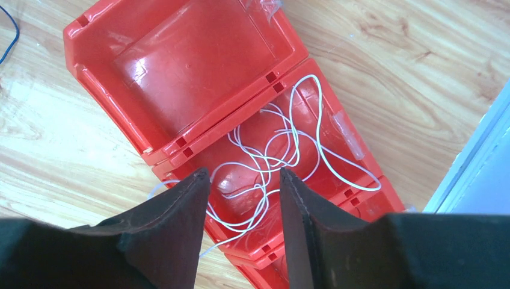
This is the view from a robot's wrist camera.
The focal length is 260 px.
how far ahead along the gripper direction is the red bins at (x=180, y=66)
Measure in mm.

151 millimetres

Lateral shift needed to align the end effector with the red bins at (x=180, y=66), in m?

Left by 0.069 metres

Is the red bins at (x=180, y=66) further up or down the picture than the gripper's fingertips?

Up

